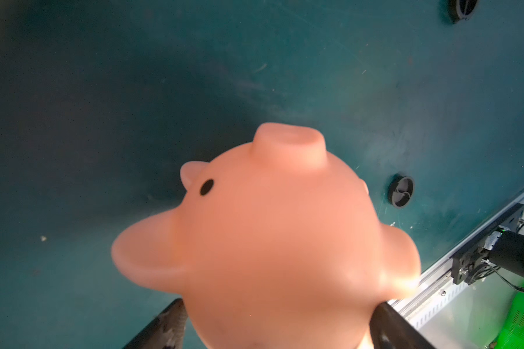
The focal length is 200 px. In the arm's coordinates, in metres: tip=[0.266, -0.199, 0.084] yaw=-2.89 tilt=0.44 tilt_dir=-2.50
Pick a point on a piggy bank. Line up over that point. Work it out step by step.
Piggy bank: at (276, 252)
Where the gripper would land: (241, 222)
Error right in the picture ≈ -0.007 m, after correcting for the viewing angle (in raw pixels, the point is right of the landing spot)
Error up in the picture ≈ 0.034 m, after correcting for the viewing angle (in raw pixels, the point is below the landing spot)
Picture right, in the arm's axes = (cos(yaw), sin(yaw)) = (cos(-2.89), sin(-2.89)) = (-0.969, -0.249)
Picture up, in the arm's axes = (-sin(yaw), cos(yaw)) = (0.249, -0.969)
Move = error right × picture right + error up × picture up = -0.007 × (-0.969, -0.249) + 0.034 × (0.249, -0.969) = (0.015, -0.031) m
Goal = tip + move = (0.266, -0.199) + (0.015, -0.031) = (0.281, -0.230) m
Distance to move = √(0.015² + (-0.031)²) = 0.034 m
Lined up already (within 0.02 m)? 0.034 ≥ 0.02, so no
